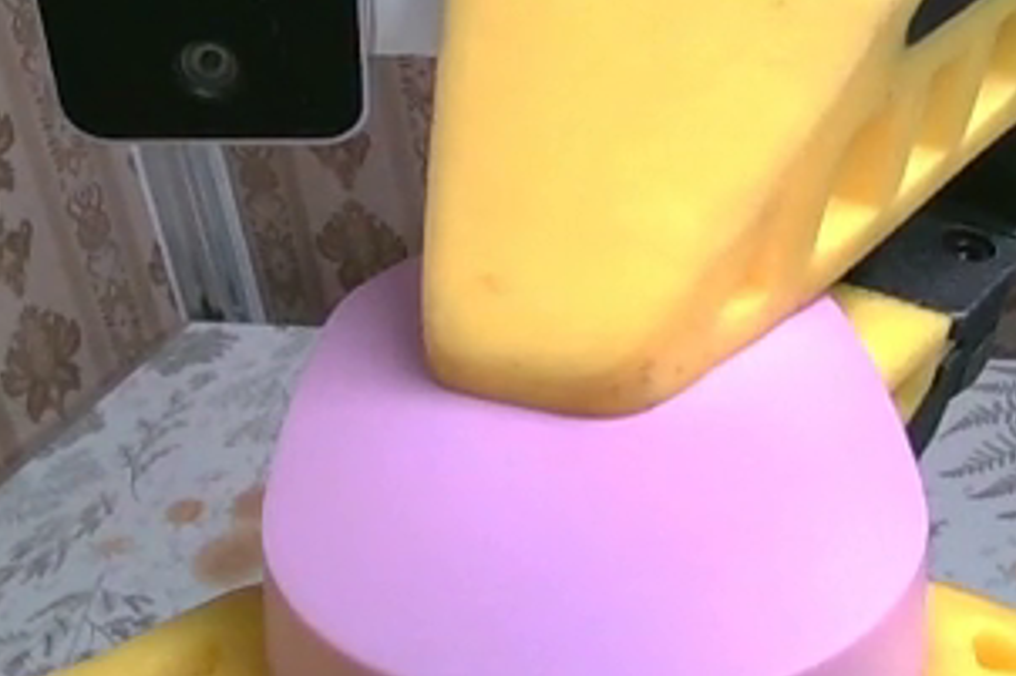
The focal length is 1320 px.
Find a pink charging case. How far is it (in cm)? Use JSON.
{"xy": [600, 664], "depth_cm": 6.2}
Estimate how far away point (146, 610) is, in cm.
58.8
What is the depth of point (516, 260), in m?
0.081
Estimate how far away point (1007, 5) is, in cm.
9.8
